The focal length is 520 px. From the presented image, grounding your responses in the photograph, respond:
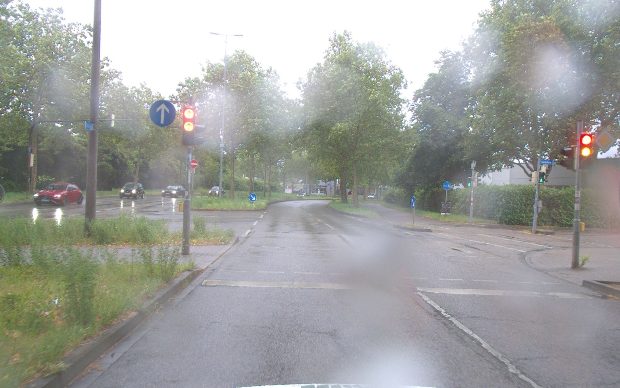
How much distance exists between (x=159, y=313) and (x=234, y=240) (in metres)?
8.42

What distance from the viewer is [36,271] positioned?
8387 mm

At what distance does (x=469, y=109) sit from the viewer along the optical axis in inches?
1843

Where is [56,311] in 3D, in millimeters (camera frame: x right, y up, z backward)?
(-2643, -1180, -5342)

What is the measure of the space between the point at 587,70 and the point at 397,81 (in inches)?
578

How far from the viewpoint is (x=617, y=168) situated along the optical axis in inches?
1981

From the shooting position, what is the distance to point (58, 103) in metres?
42.4

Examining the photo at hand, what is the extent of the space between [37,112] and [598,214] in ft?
129

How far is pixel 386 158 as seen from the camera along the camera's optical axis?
51.5 m

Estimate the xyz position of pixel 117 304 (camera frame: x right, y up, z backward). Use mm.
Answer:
(-2131, -1169, -5621)

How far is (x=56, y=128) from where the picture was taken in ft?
155

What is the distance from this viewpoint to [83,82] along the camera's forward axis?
1586 inches

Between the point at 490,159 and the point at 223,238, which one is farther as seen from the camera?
the point at 490,159

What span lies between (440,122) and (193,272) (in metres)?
40.6

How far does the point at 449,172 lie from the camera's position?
4927cm

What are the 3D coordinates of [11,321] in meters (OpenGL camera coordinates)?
(-2.90, -1.19, -4.98)

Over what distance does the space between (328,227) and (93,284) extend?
1788 cm

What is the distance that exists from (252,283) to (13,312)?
388cm

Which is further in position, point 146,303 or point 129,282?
point 129,282

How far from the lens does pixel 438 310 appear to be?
7217 millimetres

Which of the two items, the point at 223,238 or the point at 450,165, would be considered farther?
the point at 450,165

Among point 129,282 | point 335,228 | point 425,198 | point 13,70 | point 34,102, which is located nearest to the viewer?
point 129,282

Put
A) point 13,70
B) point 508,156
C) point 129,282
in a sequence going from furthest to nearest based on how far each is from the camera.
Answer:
point 508,156 → point 13,70 → point 129,282
